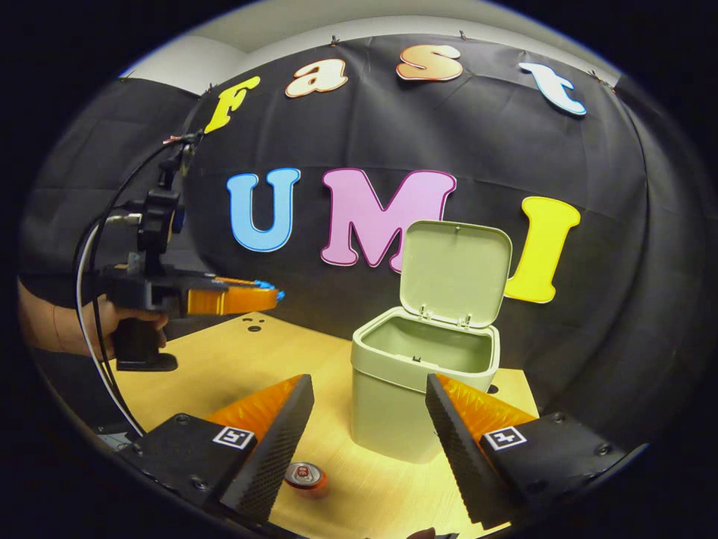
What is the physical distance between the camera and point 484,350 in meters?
0.356

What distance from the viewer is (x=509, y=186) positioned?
1.480 ft

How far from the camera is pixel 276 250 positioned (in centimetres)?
75.4

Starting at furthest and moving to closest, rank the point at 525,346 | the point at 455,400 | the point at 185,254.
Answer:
the point at 185,254 → the point at 525,346 → the point at 455,400

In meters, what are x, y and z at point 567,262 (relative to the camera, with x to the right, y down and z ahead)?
(0.520, -0.027, 0.432)

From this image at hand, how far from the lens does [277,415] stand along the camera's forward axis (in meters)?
0.091

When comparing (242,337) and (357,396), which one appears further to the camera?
(242,337)

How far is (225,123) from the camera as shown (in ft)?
2.147

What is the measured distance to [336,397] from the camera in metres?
0.508

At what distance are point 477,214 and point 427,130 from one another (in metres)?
0.278

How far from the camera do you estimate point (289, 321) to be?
865 mm

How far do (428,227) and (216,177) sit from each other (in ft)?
2.651

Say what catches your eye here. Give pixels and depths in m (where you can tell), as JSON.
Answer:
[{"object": "pale green bin", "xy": [422, 382]}, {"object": "wooden table", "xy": [243, 358], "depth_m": 0.620}, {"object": "orange pop can", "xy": [304, 478]}]

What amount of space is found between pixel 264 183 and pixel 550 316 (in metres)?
0.965

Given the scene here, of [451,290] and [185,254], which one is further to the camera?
[185,254]

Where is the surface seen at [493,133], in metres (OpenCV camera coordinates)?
(0.325, -0.386, 0.430)

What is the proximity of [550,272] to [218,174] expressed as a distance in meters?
1.119

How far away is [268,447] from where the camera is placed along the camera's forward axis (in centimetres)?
6.4
